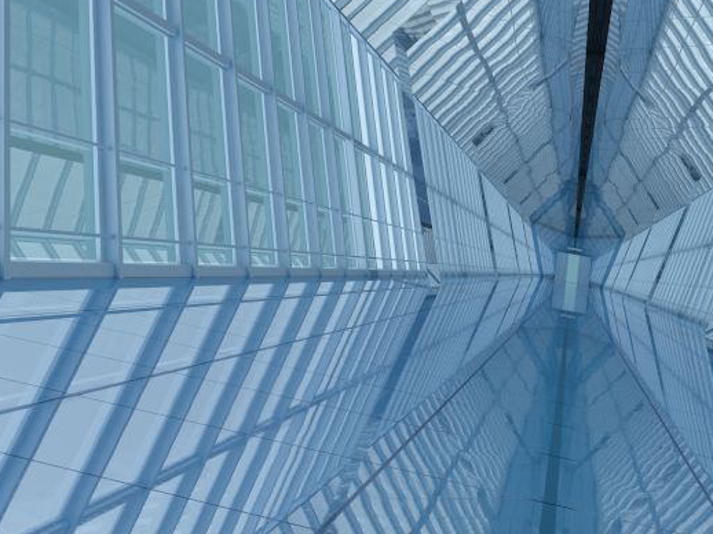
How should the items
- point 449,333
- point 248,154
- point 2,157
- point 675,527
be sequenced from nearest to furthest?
point 675,527 < point 2,157 < point 449,333 < point 248,154

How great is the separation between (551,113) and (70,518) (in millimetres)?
23232

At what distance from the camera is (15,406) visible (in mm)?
3715

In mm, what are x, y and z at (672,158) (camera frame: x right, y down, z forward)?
(8546, -2776, 32791)

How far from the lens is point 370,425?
466cm

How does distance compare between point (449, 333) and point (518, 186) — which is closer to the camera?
point (449, 333)

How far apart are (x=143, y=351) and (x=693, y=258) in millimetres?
36031

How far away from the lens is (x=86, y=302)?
7.23 metres

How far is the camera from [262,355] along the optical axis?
622 cm

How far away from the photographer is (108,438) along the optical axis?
353 centimetres

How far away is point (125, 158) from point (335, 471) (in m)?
26.4

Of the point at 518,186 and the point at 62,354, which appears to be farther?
the point at 518,186

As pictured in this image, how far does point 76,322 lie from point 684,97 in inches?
656

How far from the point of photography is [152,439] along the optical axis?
11.9 feet

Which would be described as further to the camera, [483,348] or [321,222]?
[321,222]

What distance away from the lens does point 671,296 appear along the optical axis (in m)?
39.7

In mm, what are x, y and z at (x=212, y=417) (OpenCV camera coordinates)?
(-463, 448, 4181)

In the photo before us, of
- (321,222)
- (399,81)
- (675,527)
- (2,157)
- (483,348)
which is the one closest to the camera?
(675,527)

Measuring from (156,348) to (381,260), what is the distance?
53.7 ft

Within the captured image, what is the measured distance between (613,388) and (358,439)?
4.17 metres

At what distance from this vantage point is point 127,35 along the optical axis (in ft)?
102

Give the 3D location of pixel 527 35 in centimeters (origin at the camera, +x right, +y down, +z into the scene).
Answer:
(249, -315, 1689)

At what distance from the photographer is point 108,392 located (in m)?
4.26
